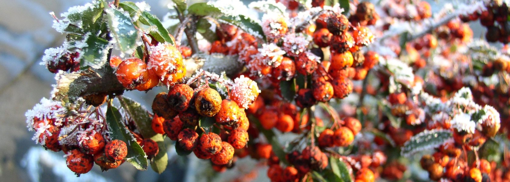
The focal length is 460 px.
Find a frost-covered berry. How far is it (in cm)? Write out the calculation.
Position in the image: (167, 63)
Endpoints: (156, 45), (178, 81)
Span in the image = sqrt((178 - 156)^2 + (81 - 45)^2) = 42 px
Physical span: about 1.1 cm
Distance = focal length * physical span / span in the image = 460 * 1.1 / 42 = 12.0 cm
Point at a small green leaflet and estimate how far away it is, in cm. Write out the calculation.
Position in the image: (125, 137)
Endpoints: (108, 104), (144, 169)
Span in the image = sqrt((144 - 108)^2 + (169 - 104)^2) = 74 px
Physical span: about 2.2 cm
Distance = focal length * physical span / span in the image = 460 * 2.2 / 74 = 13.7 cm
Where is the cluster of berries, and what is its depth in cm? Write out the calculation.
Position in the image: (79, 137)
Endpoints: (25, 114), (153, 155)
Span in the image = sqrt((153 - 25)^2 + (155 - 114)^2) = 134 px
Physical span: about 3.9 cm
Distance = focal length * physical span / span in the image = 460 * 3.9 / 134 = 13.4 cm
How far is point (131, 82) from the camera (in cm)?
11.9
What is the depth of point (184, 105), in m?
0.123
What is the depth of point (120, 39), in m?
0.113
